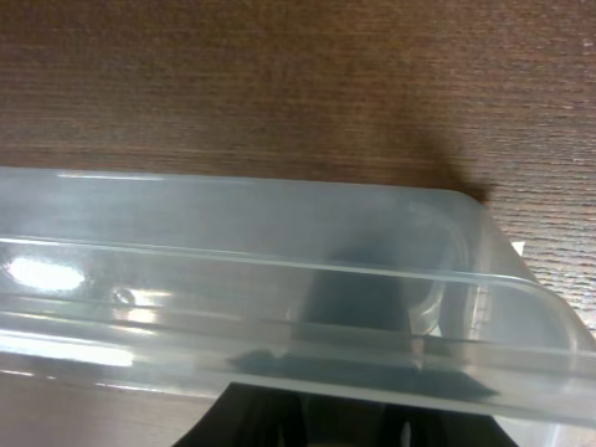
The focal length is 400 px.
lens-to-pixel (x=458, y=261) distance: 141mm
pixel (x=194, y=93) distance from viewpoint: 143mm
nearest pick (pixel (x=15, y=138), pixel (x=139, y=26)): pixel (x=139, y=26)
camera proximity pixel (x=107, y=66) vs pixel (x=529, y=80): pixel (x=529, y=80)
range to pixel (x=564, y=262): 137mm
